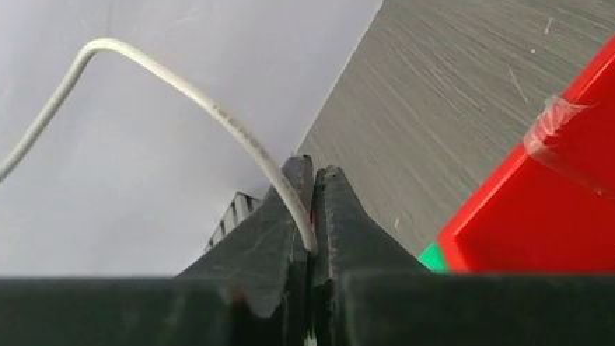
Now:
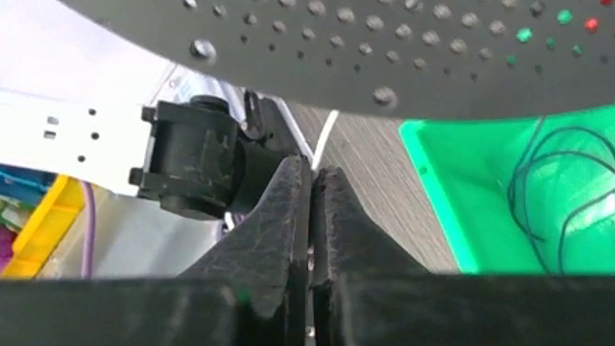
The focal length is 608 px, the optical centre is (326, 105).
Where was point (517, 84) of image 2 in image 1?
moved
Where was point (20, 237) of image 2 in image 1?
out of view
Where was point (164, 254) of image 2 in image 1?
out of view
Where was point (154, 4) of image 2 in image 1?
moved
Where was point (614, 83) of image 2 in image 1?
moved
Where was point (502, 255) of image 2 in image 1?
out of view
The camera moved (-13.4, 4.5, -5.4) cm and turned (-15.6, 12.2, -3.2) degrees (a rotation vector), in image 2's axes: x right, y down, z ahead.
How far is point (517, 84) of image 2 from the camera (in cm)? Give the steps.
Same point in image 1: it moved, so can't triangulate
Estimated depth ~ 8.8 cm
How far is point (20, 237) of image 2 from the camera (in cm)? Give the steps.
Same point in image 1: out of view, so can't triangulate
Estimated depth ~ 84.6 cm
